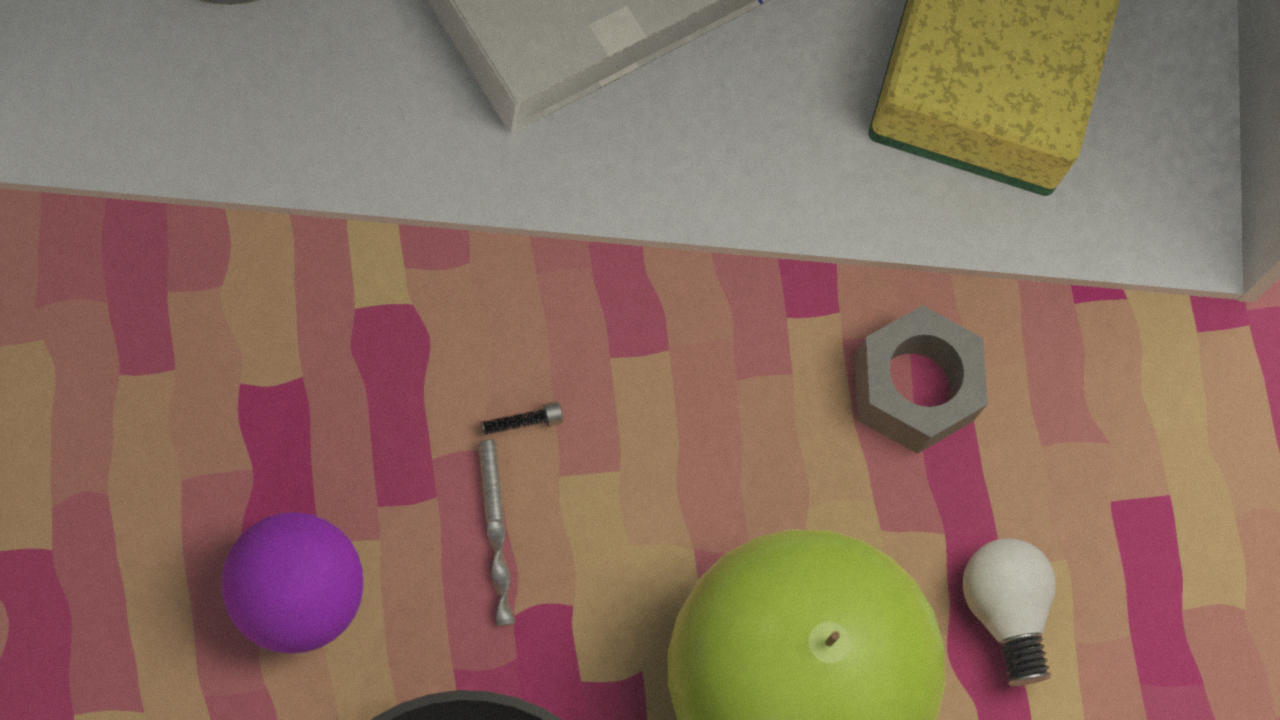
Input: Let me know the depth of the spot at <738, 24>. (Unit: millimeters)
Output: Approx. 864 mm.
Input: How far into the scene is the bulb at <1013, 603>, counting from the camera in millimeters?
Output: Approx. 792 mm.
Input: Give me the depth of the ball at <292, 582>. (Unit: millimeters)
Output: Approx. 753 mm.
Input: How far does the camera sit from the nut at <936, 346> in millimeters?
Output: Approx. 830 mm.
Input: Quick one: depth of the spot at <906, 426> in millimeters?
Output: Approx. 814 mm.
